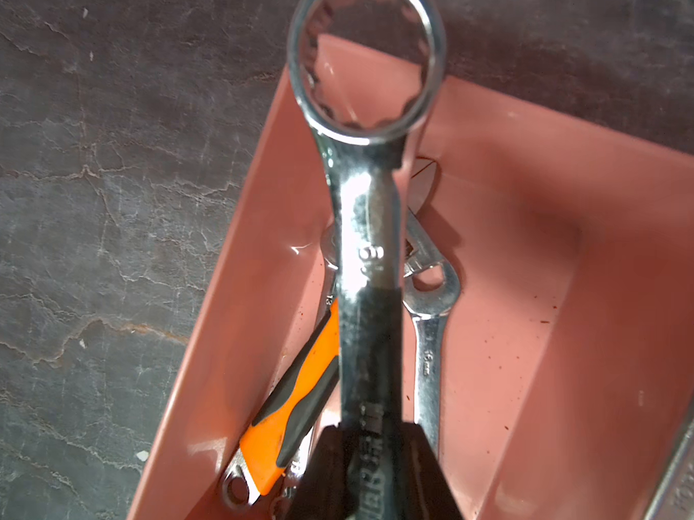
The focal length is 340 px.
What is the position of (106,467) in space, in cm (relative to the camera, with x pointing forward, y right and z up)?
(24.4, -15.9, -12.8)

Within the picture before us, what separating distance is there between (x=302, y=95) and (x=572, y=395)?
15.5 centimetres

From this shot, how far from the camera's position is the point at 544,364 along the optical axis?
0.176 meters

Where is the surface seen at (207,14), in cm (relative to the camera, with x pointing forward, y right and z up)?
(22.8, -9.1, 15.0)

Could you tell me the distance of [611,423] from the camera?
0.116 metres

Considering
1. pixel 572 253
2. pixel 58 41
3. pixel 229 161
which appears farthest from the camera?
pixel 58 41

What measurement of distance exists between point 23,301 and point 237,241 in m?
0.228

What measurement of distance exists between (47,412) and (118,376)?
0.061m

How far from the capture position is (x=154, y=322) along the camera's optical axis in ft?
0.775

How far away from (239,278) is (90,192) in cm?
17.4

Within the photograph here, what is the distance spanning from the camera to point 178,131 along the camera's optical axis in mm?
233

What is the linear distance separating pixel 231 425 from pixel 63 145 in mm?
217

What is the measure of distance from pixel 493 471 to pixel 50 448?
291 millimetres

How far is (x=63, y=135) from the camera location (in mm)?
252

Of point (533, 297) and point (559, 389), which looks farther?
point (533, 297)

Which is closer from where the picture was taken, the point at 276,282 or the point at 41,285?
the point at 276,282

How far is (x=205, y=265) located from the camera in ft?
0.750

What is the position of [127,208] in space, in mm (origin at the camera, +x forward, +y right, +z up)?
(241, -146, 33)

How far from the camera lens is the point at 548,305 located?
0.591 ft

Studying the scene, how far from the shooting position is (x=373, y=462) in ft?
0.255

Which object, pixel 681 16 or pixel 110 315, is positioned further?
pixel 110 315

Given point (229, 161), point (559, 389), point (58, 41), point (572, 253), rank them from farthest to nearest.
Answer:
point (58, 41)
point (229, 161)
point (572, 253)
point (559, 389)

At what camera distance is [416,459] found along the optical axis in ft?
0.231
